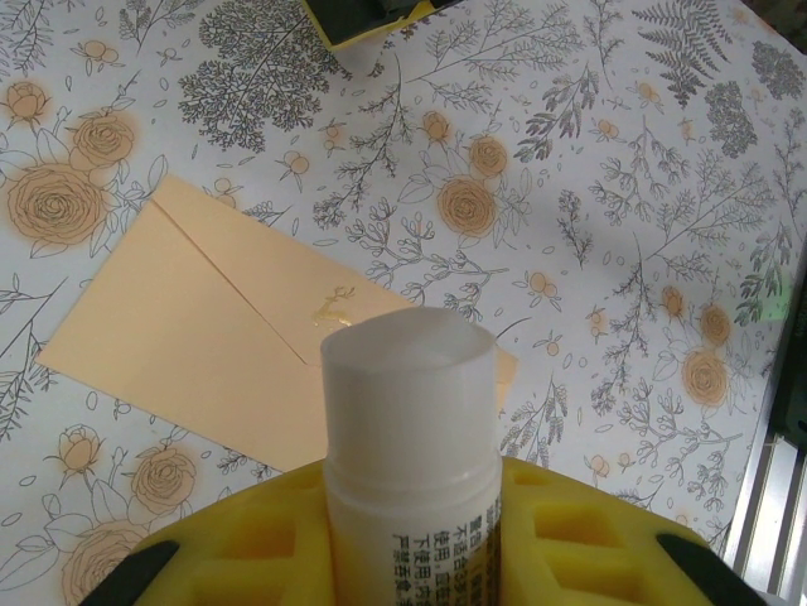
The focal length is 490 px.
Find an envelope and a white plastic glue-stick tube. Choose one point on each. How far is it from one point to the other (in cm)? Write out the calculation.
Envelope: pixel (208, 312), depth ≈ 24.6 cm
White plastic glue-stick tube: pixel (412, 463), depth ≈ 5.8 cm
Gap in the image plane ≈ 10.2 cm
Depth gap = 24.6 - 5.8 = 18.8 cm
Total distance = sqrt(gap in the image plane^2 + depth gap^2) = sqrt(10.2^2 + 18.8^2) = 21.4 cm
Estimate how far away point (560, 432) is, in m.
0.293
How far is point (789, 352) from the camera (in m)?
0.363
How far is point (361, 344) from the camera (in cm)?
6.1
